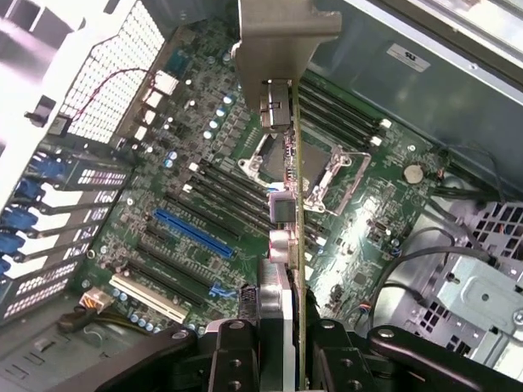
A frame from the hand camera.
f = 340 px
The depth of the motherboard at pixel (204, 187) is 34.5 centimetres.
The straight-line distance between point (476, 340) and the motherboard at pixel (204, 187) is 28.4 centimetres.
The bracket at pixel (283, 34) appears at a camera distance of 9.2 centimetres.
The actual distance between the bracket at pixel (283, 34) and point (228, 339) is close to 8.7 centimetres.
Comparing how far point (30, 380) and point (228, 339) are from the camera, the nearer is point (228, 339).
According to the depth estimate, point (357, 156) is 34.9 centimetres from the camera.
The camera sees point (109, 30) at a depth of 21.4 centimetres.
